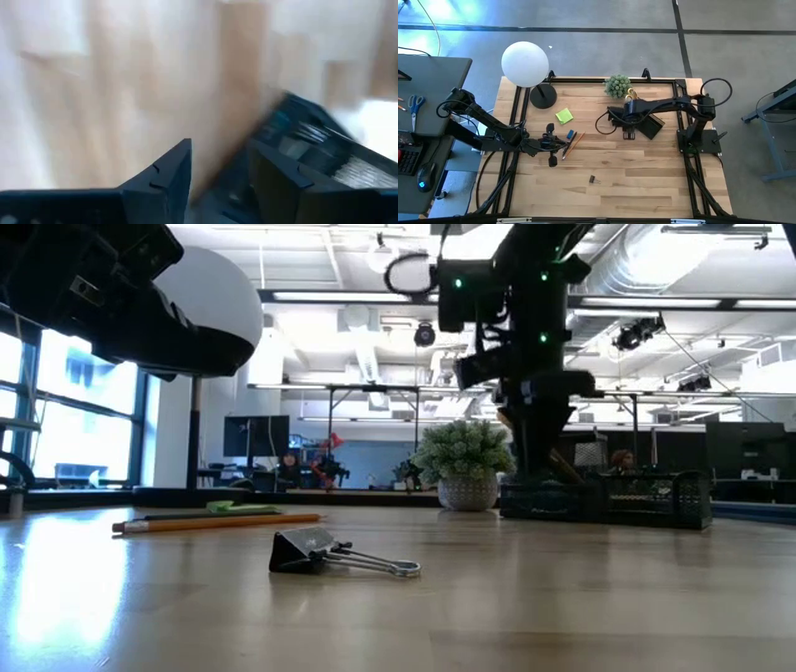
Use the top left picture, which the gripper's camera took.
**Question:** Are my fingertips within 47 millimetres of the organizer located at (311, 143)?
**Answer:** No

